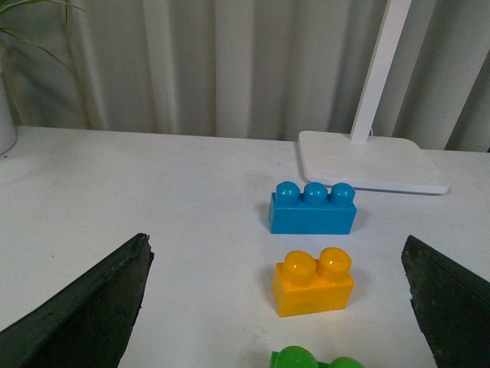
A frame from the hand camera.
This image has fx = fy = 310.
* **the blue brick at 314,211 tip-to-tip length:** 10 centimeters
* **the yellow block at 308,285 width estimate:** 7 centimeters
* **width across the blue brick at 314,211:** 6 centimeters
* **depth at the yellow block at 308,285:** 26 centimeters
